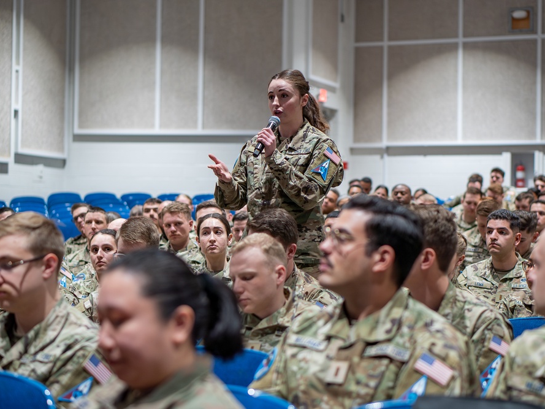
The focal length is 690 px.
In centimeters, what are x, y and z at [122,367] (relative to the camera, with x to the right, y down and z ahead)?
(-29, 32, 135)

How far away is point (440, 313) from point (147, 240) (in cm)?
190

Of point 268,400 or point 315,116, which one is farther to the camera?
point 315,116

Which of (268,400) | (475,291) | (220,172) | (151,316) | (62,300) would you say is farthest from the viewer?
(475,291)

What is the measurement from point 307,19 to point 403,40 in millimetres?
2418

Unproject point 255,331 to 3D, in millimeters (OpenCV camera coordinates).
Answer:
(-63, 483, 2631)

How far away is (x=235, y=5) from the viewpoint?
36.4ft

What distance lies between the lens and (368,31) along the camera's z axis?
12.9m

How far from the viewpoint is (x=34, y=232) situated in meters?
2.17

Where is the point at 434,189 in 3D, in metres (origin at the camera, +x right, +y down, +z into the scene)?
(2.94, -0.28, 12.54)

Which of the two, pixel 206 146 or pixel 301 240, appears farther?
pixel 206 146

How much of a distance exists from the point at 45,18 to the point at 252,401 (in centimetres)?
1021

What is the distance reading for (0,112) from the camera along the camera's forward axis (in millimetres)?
9775

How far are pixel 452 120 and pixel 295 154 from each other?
9.70m

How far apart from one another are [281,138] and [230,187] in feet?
1.20

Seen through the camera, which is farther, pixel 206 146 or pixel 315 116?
pixel 206 146

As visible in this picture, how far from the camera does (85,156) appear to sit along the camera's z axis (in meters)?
11.5

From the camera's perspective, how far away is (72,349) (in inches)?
81.0

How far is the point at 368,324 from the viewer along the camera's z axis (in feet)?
5.83

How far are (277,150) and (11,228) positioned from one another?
1402 millimetres

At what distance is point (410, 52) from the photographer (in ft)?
41.6

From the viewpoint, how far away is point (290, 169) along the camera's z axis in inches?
124

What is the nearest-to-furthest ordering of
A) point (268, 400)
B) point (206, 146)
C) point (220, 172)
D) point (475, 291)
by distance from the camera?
point (268, 400) → point (220, 172) → point (475, 291) → point (206, 146)
